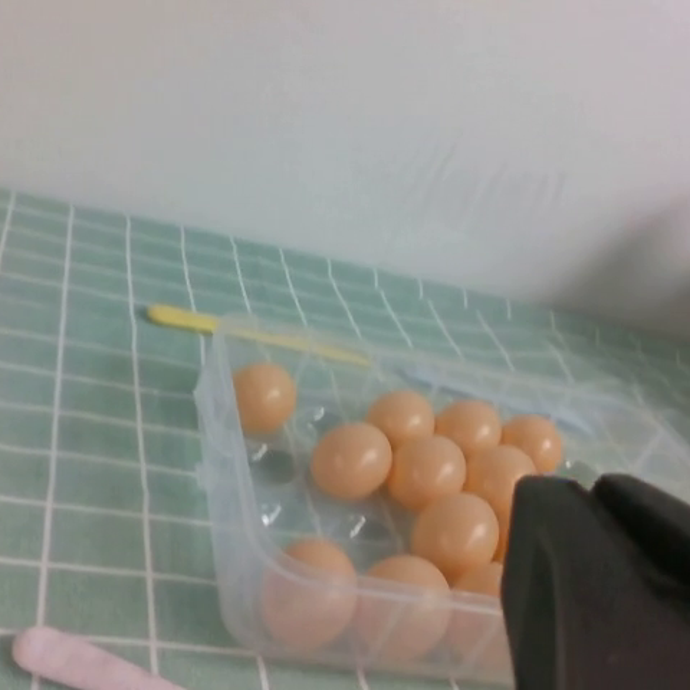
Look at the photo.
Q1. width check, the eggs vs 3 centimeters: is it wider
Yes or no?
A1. Yes.

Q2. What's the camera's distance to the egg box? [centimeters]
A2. 40.9

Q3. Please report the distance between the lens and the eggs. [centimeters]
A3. 48.7

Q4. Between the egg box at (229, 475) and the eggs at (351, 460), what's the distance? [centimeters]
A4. 10.2

